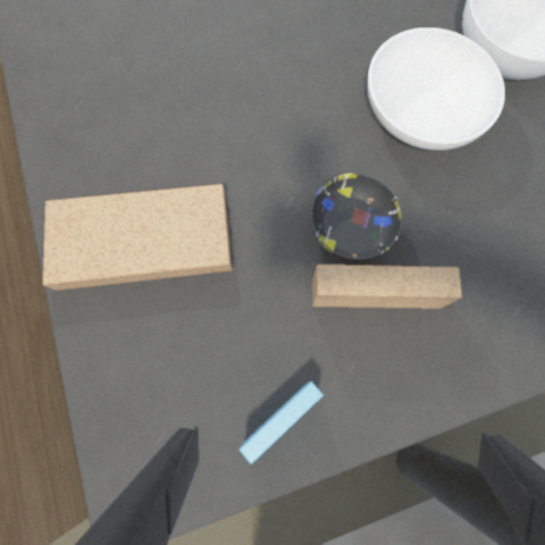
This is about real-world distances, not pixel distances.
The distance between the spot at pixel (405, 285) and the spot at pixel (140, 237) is 25.6 centimeters.
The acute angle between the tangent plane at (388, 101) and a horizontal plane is 27°.
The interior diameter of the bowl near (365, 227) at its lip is 9.0 centimeters.
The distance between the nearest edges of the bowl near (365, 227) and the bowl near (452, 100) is 5.4 centimeters.
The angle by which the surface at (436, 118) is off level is 0°.
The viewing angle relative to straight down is 16°.
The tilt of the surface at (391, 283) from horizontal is 0°.
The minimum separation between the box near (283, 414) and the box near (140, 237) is 13.5 centimeters.
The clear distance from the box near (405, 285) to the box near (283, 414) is 7.4 centimeters.
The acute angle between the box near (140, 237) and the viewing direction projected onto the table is 88°.
